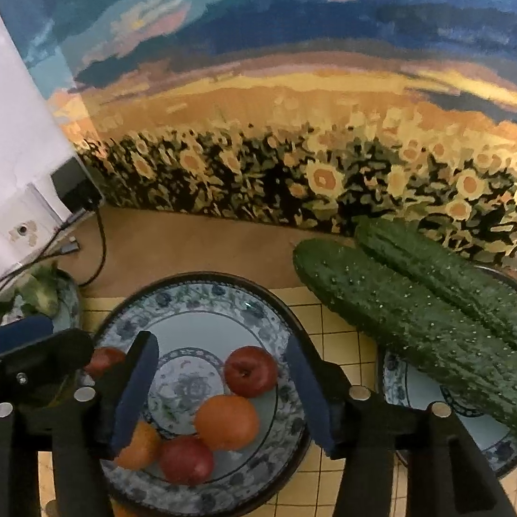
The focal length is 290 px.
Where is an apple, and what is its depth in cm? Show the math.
Position in the image: (251, 370)
Endpoints: (225, 379), (276, 362)
Apparent span = √((276 − 225)² + (379 − 362)²) = 54 px
Physical span ≈ 3.0 cm
Distance from the camera = focal length × physical span ÷ apparent span = 290 × 3.0 ÷ 54 = 16.1 cm
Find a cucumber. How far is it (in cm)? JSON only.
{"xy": [377, 299], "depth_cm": 13.1}
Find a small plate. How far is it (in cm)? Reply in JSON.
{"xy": [201, 316], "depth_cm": 21.2}
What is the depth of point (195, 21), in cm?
13.2
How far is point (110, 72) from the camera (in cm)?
18.7
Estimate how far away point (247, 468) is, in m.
0.138
